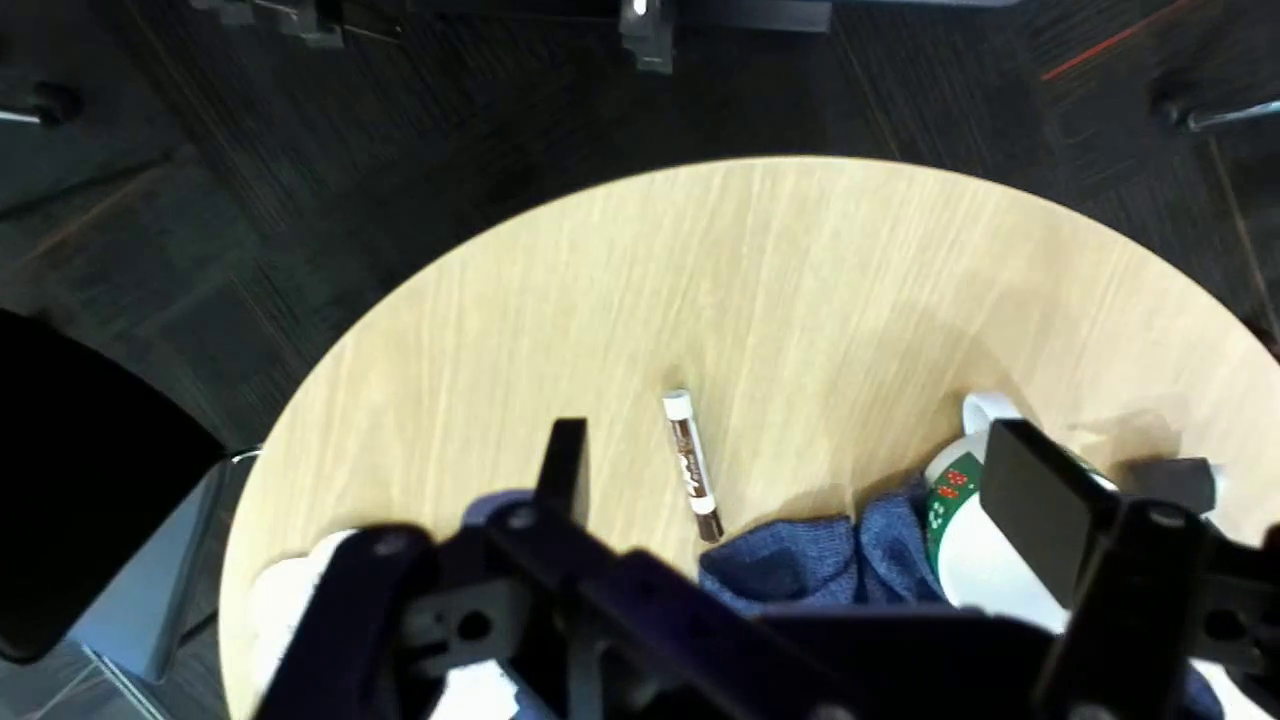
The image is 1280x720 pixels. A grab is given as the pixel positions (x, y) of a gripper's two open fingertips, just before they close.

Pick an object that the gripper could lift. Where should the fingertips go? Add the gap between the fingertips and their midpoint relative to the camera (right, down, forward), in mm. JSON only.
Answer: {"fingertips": [[670, 471], [721, 460]], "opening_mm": 38, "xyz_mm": [36, 75, 527]}

